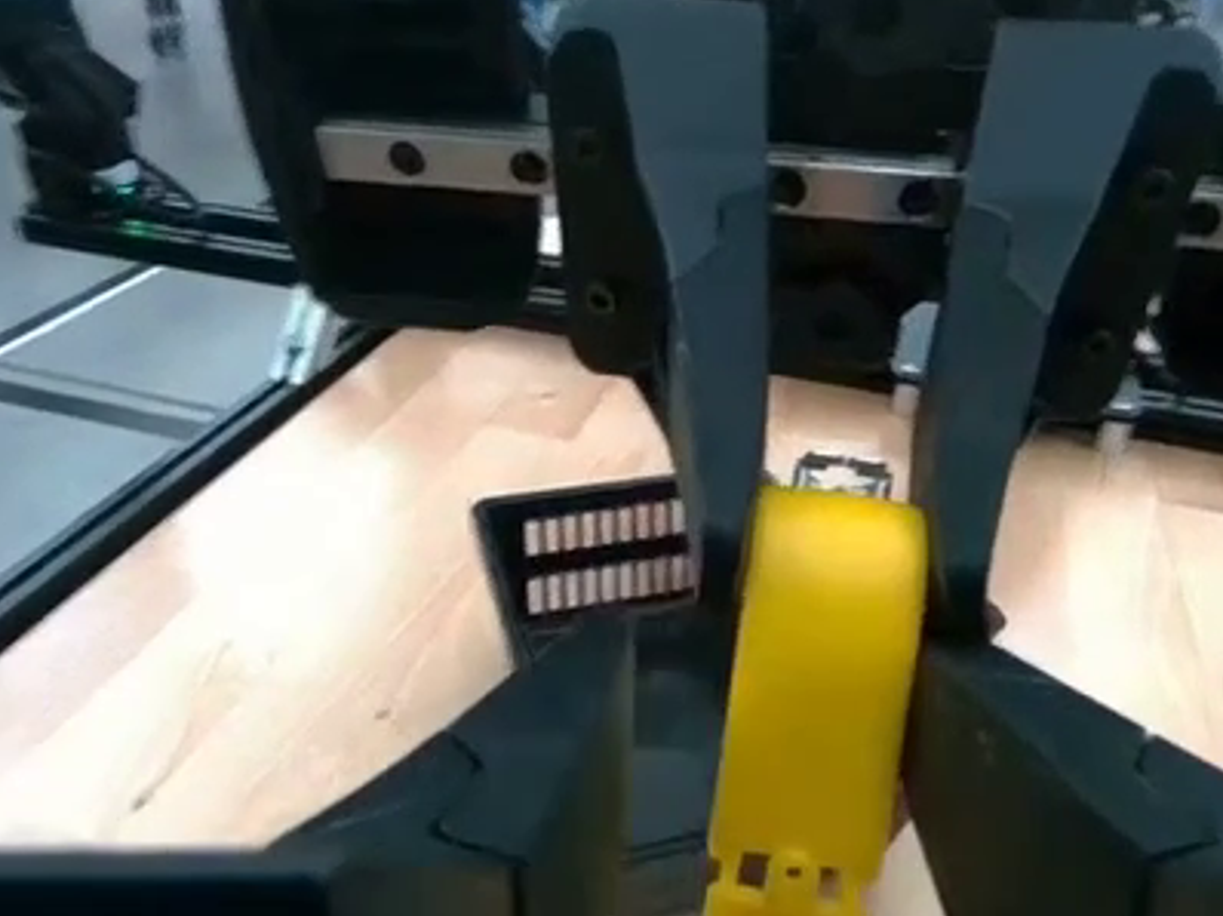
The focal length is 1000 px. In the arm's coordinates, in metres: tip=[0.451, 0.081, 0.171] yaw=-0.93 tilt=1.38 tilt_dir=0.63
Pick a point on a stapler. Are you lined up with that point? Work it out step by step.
Stapler: pixel (812, 687)
Going straight down, the gripper lands at: (774, 655)
Gap right in the image ≈ 0.002 m
Gap up in the image ≈ -0.011 m
Image right, in the arm's axes = (cos(yaw), sin(yaw)) = (cos(-0.93), sin(-0.93)) = (0.598, -0.802)
Image up, in the arm's axes = (-sin(yaw), cos(yaw)) = (0.802, 0.598)
Move = gap right · image right + gap up · image up = 0.002 · (0.598, -0.802) + (-0.011) · (0.802, 0.598) = (-0.008, -0.008) m
New position = tip + move = (0.451, 0.081) + (-0.008, -0.008) = (0.443, 0.073) m
Length of the move = √((-0.008)² + (-0.008)²) = 0.011 m
Lined up (within 0.02 m)? 0.011 < 0.02, so yes
